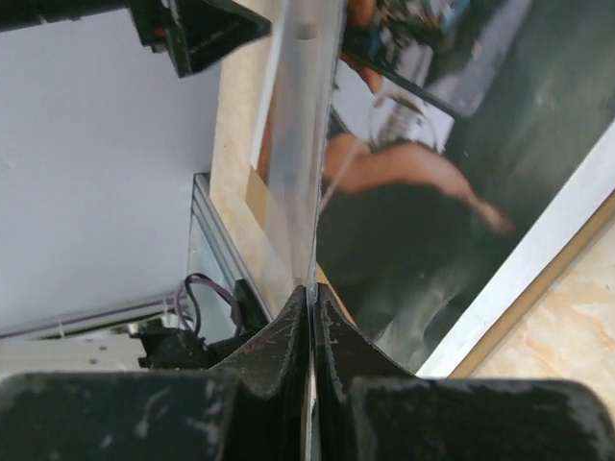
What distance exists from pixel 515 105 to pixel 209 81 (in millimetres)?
468

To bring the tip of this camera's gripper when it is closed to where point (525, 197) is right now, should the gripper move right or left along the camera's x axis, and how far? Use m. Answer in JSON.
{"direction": "right", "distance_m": 0.099}

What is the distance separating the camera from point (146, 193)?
2.108 feet

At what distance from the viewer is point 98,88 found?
51.2cm

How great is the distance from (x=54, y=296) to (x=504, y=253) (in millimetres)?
716

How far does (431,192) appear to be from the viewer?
0.778ft

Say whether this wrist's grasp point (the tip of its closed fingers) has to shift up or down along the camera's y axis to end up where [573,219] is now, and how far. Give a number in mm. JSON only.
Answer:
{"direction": "up", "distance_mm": 26}

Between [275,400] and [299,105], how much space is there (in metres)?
0.33

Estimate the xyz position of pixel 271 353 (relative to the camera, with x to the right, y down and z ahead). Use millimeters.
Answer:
(-7, 25, 85)

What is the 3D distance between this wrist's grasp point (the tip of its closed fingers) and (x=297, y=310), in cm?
3.7

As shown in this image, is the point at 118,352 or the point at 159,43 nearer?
the point at 159,43

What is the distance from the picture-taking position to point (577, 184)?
0.17 metres

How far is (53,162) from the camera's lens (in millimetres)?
548

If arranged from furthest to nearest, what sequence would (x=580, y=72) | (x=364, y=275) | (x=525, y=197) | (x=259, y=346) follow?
(x=364, y=275) > (x=525, y=197) > (x=580, y=72) > (x=259, y=346)

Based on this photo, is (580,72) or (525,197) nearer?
(580,72)

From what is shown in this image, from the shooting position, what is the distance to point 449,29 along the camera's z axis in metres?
0.21

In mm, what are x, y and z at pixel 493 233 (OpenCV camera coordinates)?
(94, 2, 206)

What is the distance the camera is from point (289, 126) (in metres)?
0.37

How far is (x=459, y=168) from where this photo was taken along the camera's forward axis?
218 millimetres

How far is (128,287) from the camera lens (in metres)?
0.76

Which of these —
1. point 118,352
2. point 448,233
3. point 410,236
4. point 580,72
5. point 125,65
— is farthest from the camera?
point 125,65

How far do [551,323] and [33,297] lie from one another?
0.74m

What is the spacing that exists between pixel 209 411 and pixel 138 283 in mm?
792

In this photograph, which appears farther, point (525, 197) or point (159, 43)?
point (159, 43)

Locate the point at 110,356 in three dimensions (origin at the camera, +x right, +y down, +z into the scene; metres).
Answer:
(-0.183, 0.118, 0.391)

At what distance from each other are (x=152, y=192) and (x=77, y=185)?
10.2 centimetres

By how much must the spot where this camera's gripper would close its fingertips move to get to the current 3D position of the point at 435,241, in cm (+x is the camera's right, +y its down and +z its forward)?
(7.3, -1.5, 9.2)
